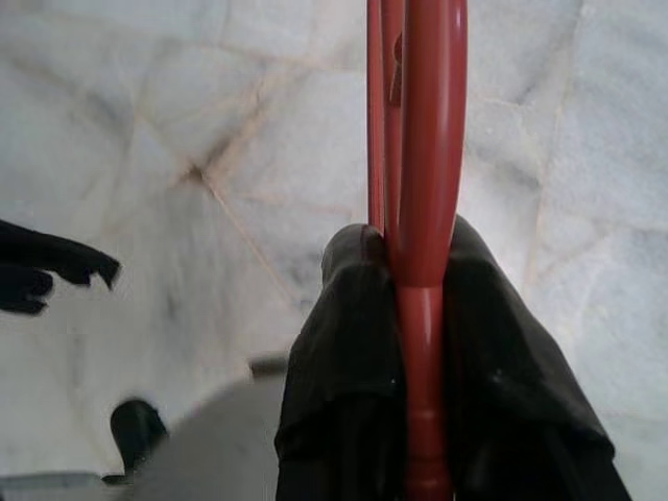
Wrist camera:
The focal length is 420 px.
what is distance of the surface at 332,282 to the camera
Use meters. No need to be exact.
Estimated at 0.07 m.
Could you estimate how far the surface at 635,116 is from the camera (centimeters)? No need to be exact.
It's about 68 cm away.
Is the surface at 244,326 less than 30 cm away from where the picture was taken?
No
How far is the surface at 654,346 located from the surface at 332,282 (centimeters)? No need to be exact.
About 77 cm apart.
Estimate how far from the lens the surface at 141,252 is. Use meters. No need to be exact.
Approximately 0.65 m.
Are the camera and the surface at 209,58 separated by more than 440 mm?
Yes
